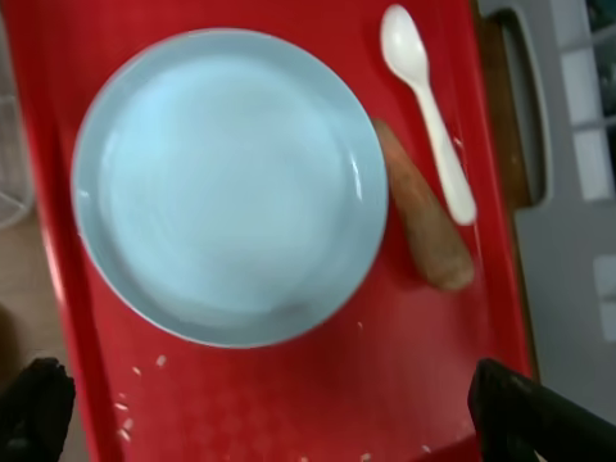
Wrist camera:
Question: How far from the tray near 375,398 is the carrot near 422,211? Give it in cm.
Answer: 13.2 centimeters

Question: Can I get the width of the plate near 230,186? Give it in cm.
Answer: 18.6 centimeters

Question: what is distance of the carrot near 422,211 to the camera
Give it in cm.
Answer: 27.2 centimeters

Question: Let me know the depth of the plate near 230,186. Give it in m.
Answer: 0.260 meters

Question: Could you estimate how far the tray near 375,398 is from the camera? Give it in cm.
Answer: 28.7 centimeters

